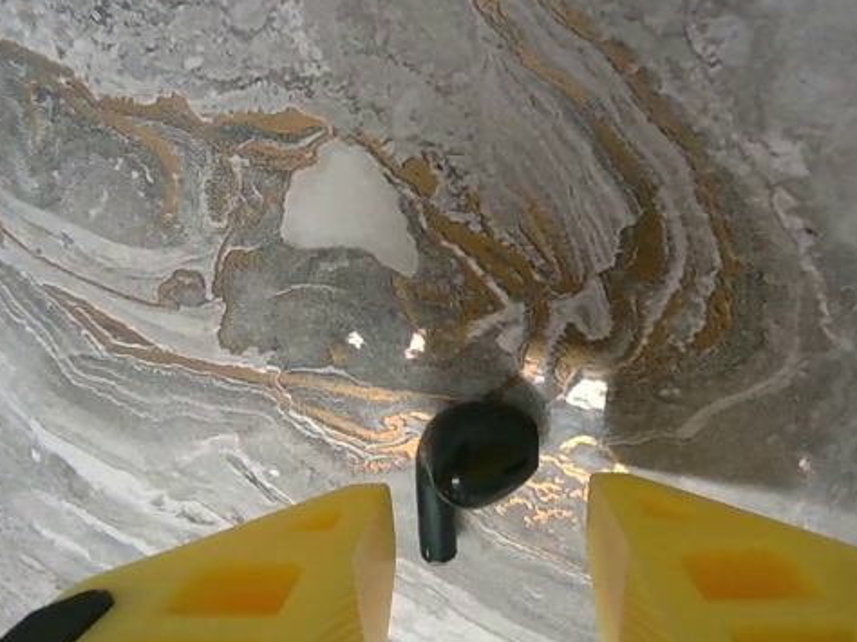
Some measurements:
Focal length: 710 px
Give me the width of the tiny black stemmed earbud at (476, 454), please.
1.3 cm.
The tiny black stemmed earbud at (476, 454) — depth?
9.4 cm.
